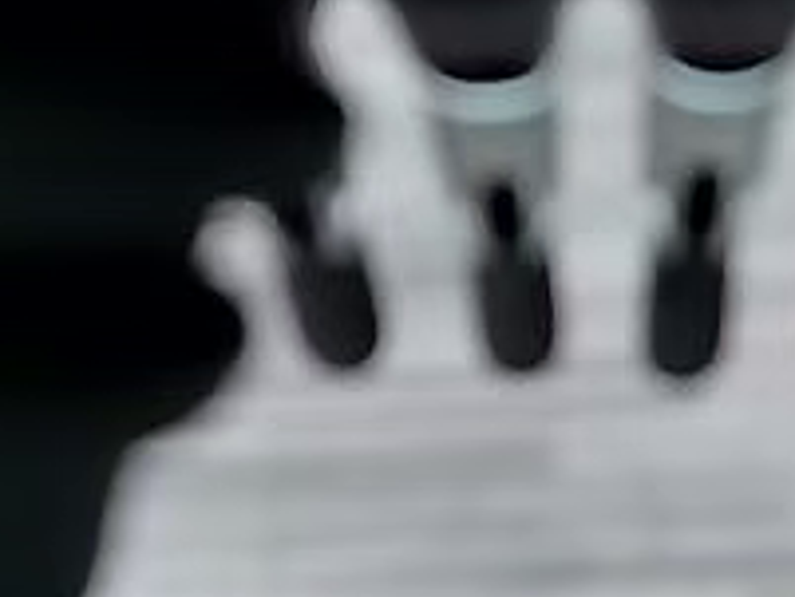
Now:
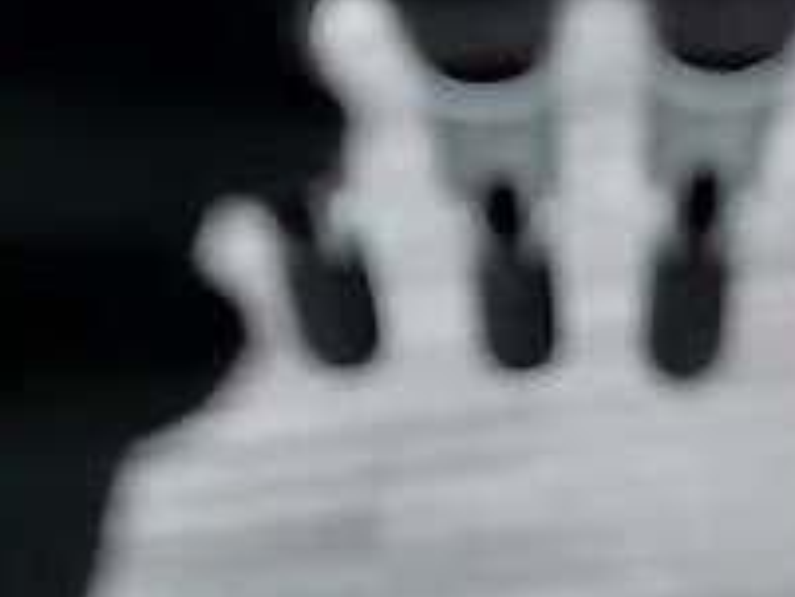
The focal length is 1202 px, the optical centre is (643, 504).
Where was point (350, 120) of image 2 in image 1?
on the gripper
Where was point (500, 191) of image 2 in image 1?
on the gripper
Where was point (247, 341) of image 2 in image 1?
on the gripper
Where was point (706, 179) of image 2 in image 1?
on the gripper
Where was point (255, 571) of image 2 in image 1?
[437, 493]
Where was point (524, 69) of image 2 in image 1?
on the gripper
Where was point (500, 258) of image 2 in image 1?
on the gripper
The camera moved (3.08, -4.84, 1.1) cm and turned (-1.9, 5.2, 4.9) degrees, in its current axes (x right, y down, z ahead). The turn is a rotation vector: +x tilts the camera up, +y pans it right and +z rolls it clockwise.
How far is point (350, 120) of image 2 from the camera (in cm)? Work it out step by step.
In image 1: it moves with the camera, so can't triangulate
Depth: about 5.8 cm
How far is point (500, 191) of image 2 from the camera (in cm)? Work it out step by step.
In image 1: it moves with the camera, so can't triangulate
Depth: about 13.6 cm
